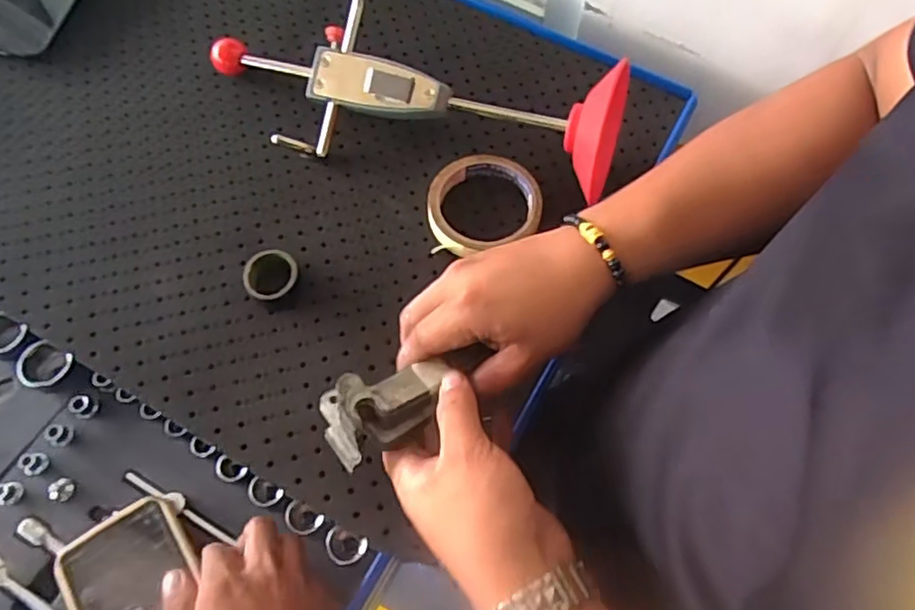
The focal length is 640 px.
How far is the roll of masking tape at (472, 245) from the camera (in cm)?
52.4
